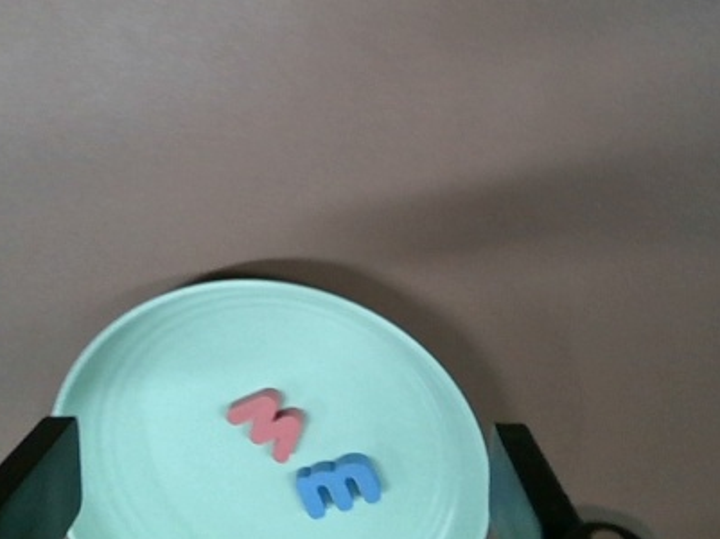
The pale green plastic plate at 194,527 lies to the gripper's left.
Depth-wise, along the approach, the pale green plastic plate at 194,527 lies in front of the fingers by 6.7 inches.
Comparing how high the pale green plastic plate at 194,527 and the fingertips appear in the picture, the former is lower.
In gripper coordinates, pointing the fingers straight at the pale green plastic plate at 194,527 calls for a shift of 2.3 inches left and 4.7 inches down.
